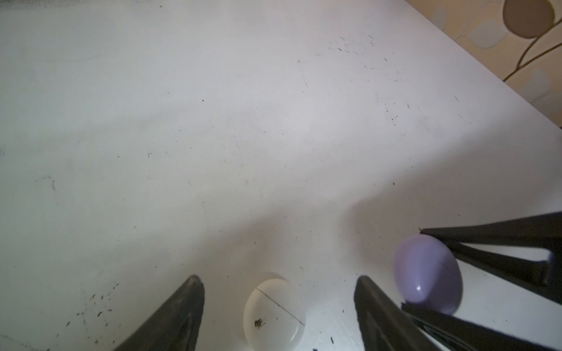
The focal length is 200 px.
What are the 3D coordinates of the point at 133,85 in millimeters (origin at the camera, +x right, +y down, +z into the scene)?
(-188, -107, 249)

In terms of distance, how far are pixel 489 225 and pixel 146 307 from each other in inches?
9.80

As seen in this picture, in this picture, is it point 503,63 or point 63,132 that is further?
point 503,63

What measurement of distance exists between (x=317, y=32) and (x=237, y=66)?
0.189 metres

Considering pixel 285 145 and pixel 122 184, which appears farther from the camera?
pixel 285 145

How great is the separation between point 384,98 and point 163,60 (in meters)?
0.342

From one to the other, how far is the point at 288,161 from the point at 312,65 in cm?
18.8

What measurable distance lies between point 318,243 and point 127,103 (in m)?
0.269

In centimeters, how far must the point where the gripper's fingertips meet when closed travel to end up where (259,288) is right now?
7.5

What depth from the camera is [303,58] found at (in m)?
0.333

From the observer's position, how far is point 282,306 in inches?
5.99

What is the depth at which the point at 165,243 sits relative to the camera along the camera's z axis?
177 millimetres

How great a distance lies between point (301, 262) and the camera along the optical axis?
0.189 m

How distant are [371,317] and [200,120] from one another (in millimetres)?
242

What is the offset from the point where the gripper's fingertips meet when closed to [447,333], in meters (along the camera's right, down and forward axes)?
(0.088, 0.027, 0.008)

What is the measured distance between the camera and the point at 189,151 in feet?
0.725

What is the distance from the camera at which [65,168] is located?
7.52 inches

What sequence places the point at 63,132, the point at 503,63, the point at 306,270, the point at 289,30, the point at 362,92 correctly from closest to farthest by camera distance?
the point at 306,270
the point at 63,132
the point at 362,92
the point at 289,30
the point at 503,63

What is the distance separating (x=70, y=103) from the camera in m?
0.223

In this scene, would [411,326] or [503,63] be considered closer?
[411,326]

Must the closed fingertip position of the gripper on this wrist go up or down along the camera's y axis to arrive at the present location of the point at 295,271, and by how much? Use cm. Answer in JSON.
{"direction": "down", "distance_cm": 3.4}

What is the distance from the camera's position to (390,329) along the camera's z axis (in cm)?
6.6

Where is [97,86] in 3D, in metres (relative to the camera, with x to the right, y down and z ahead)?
(-0.224, -0.101, 0.240)

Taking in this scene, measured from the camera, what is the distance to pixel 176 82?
0.865 ft

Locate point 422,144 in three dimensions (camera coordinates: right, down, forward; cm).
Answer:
(20.8, -4.2, 28.9)

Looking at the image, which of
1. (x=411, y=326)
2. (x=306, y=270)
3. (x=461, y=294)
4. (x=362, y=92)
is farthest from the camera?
(x=362, y=92)

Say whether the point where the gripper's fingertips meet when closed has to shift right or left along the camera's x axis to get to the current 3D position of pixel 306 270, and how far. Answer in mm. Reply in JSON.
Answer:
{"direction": "right", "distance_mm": 25}
